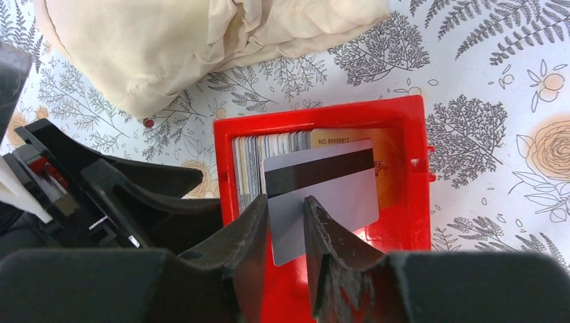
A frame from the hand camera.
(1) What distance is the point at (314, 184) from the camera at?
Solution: 14.6 cm.
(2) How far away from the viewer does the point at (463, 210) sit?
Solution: 20.6 cm.
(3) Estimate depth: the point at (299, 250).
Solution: 14.5 cm.
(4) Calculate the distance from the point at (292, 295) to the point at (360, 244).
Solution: 15.7 cm.
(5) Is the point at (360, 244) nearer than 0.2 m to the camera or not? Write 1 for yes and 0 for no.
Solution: 1
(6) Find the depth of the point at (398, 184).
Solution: 17.0 cm.
